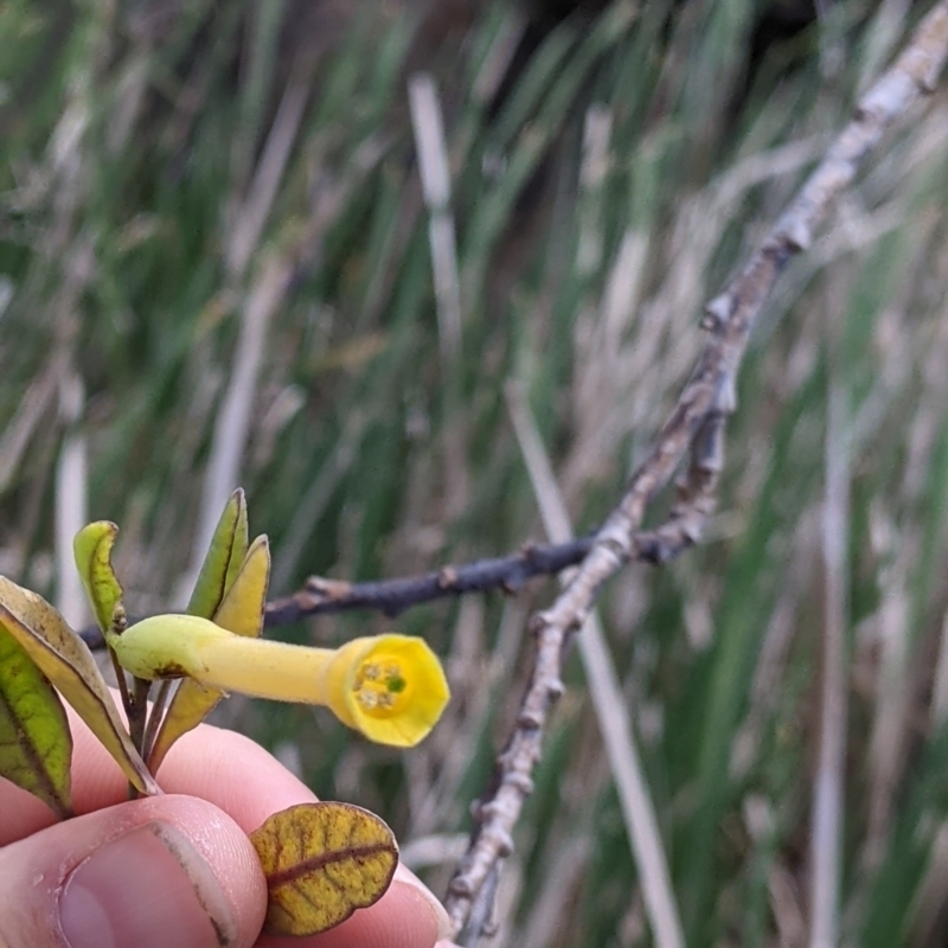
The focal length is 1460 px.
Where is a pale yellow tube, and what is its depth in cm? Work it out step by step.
Position in the image: (299, 674)
Opposite edges: (109, 636), (448, 698)
Size in the image = √((448 − 109)² + (698 − 636)²) = 345 px
Actual size ≈ 3.3 cm
Distance from the camera = focal length × actual size / size in the image = 1460 × 3.3 / 345 = 14.0 cm
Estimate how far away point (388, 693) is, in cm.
14.0
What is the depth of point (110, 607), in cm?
16.0
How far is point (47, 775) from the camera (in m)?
0.17
